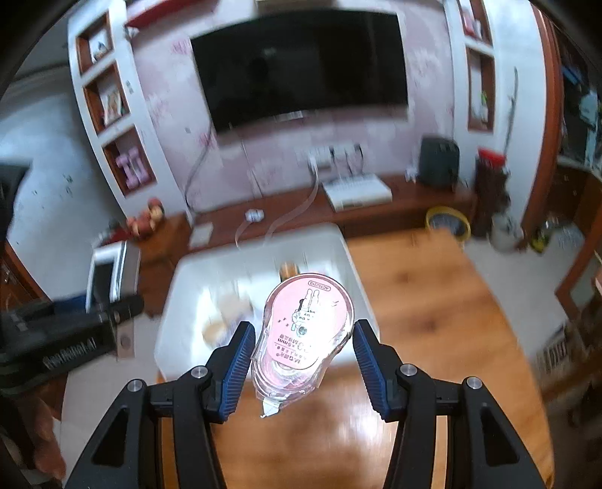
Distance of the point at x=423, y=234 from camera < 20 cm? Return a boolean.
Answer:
false
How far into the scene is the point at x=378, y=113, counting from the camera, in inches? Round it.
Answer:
It's 41 in away.
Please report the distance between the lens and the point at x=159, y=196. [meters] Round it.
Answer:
Roughly 1.13 m from the viewpoint.
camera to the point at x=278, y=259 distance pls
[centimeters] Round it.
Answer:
Its depth is about 43 cm.
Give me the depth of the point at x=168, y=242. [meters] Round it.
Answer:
Around 0.99 m.
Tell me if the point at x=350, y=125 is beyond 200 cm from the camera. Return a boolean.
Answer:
false
